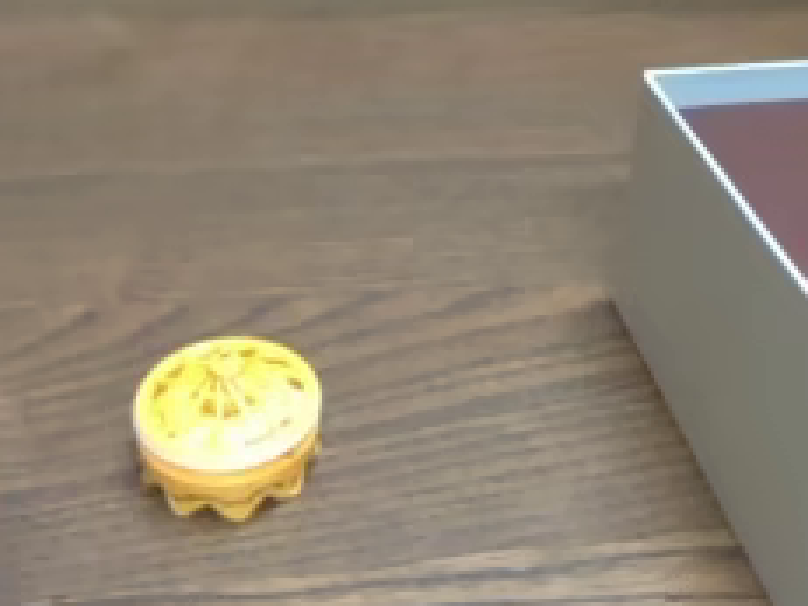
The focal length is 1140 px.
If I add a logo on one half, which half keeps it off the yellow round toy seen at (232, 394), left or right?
Right.
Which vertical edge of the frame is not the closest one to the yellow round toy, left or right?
Right.
